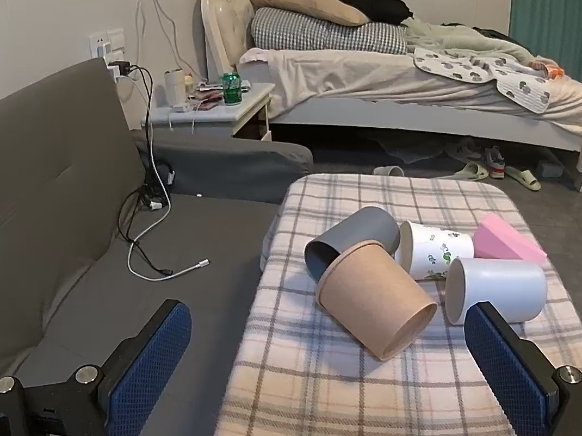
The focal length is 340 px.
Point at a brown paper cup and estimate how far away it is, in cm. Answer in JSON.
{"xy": [364, 288], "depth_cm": 28.4}
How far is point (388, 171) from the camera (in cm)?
156.8
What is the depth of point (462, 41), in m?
1.72
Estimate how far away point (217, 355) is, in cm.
50.7
